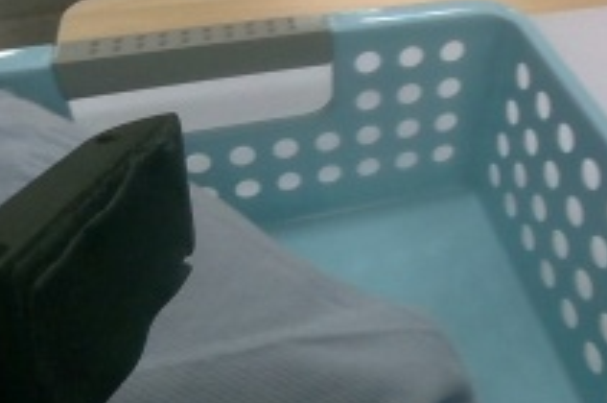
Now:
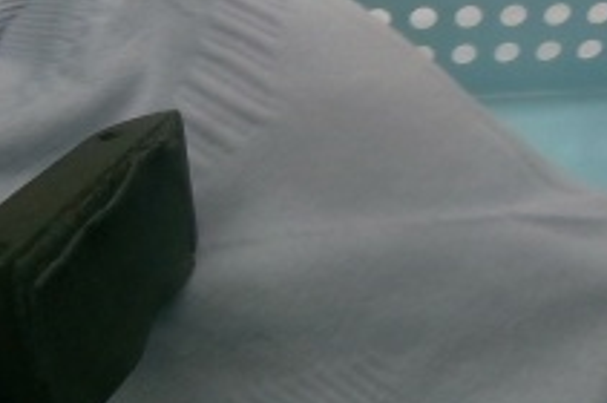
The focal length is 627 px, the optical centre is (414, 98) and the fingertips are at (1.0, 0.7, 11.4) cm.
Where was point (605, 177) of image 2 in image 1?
[430, 276]
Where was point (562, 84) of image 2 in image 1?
[391, 193]
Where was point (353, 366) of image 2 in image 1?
out of view
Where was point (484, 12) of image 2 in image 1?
[300, 143]
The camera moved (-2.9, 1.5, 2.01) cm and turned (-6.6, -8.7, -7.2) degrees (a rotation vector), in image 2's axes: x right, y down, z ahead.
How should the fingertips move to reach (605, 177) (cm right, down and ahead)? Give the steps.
Match in image 1: (430, 276)
Lens distortion: small
Corrected for the turn = (430, 276) rotated by (6.6, 8.7, 7.2) degrees = (507, 208)
Parallax in x = 507 − 605 = -98 px
Pixels from centre = 507 − 414 = 93 px
Depth = (focal length × move right − pixels from centre × move ahead) / parallax = (627 × (-2.9) − 93 × 2.01) / (-98) = (-1818.3 − 186.93) / (-98) = -2005.23 / (-98) = 20.5 cm
Right of the camera = (x − centre x) × depth / focal length = (605 − 414) × 20.5 / 627 = 6.2 cm
Down from the camera = (y − centre y) × depth / focal length = (177 − 98) × 20.5 / 627 = 2.6 cm
Offset = (right, down, depth) − fingertips = (6.2, 2.6, 20.5) − (1.0, 0.7, 11.4) = (5.2, 1.9, 9.1) cm
Between the fingers? no
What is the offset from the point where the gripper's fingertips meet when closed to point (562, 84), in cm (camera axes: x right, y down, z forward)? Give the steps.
Match in image 1: (391, 193)
Lens distortion: small
Corrected for the turn = (391, 193) rotated by (6.6, 8.7, 7.2) degrees = (479, 123)
Parallax in x = 479 − 562 = -83 px
Pixels from centre = 479 − 414 = 65 px
Depth = (focal length × move right − pixels from centre × move ahead) / parallax = (627 × (-2.9) − 65 × 2.01) / (-83) = (-1818.3 − 130.65) / (-83) = -1948.95 / (-83) = 23.5 cm
Right of the camera = (x − centre x) × depth / focal length = (562 − 414) × 23.5 / 627 = 5.5 cm
Down from the camera = (y − centre y) × depth / focal length = (84 − 98) × 23.5 / 627 = -0.5 cm
Offset = (right, down, depth) − fingertips = (5.5, -0.5, 23.5) − (1.0, 0.7, 11.4) = (4.5, -1.2, 12.1) cm
Between the fingers? no
